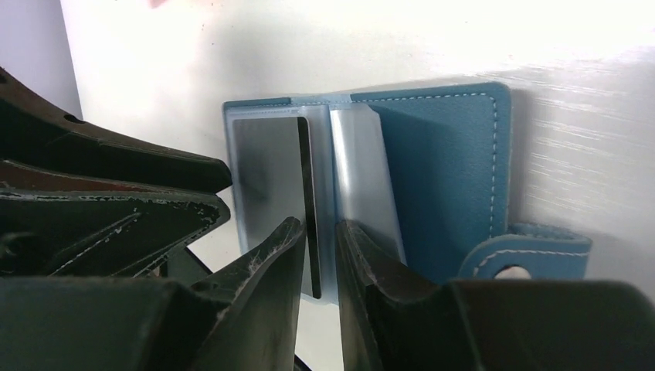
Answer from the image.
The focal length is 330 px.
Q1. camera distance: point (129, 271) less than point (299, 253)?
A1. nope

Q2. distance from point (129, 271) to point (310, 114)? Tell me briefly.
A2. Approximately 10.9 centimetres.

Q3. Looking at this photo, what's the depth of point (246, 97)? Tell me briefly.
A3. It's 19.9 centimetres away.

